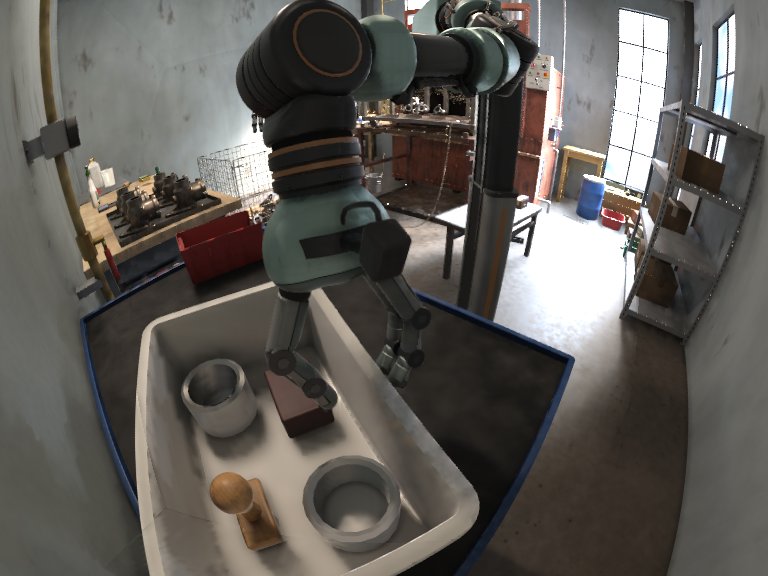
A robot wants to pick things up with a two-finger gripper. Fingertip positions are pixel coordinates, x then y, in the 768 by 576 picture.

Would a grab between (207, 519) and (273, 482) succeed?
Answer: Yes

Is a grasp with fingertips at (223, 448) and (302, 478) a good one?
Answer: No

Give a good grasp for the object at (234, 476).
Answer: [[217, 524], [262, 479]]

